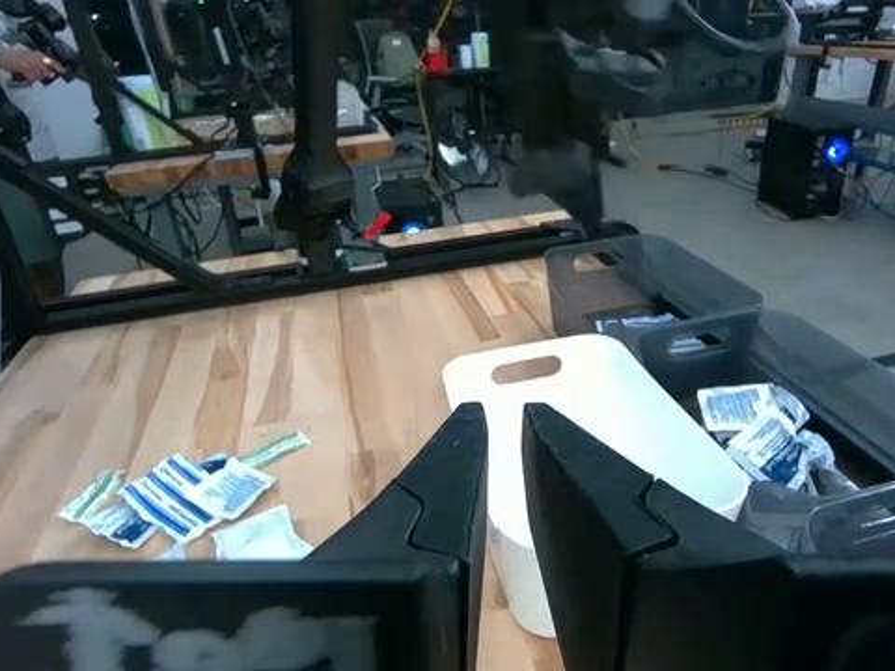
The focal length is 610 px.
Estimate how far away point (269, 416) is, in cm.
54.7
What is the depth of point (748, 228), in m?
3.04
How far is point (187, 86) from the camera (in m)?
1.72
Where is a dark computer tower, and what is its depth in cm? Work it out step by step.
Location: (808, 150)
Edge pixels: (795, 219), (810, 125)
Span in pixels = sqrt((810 - 795)^2 + (219 - 125)^2) = 95 px
Physical span: about 45.7 cm
Depth = focal length * physical span / span in pixels = 610 * 45.7 / 95 = 293.4 cm
